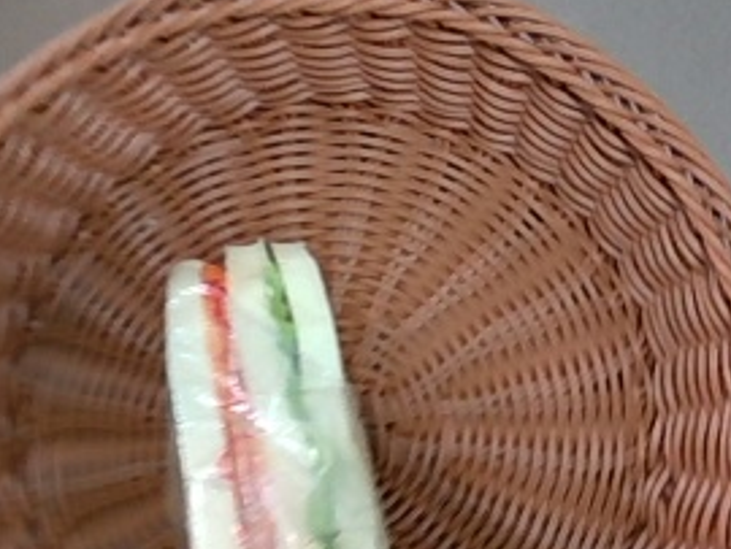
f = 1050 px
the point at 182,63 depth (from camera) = 33.6 centimeters
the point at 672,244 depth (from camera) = 32.7 centimeters
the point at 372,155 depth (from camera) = 36.0 centimeters
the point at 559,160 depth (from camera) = 34.5 centimeters
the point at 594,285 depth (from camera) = 35.9 centimeters
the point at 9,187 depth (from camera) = 34.2 centimeters
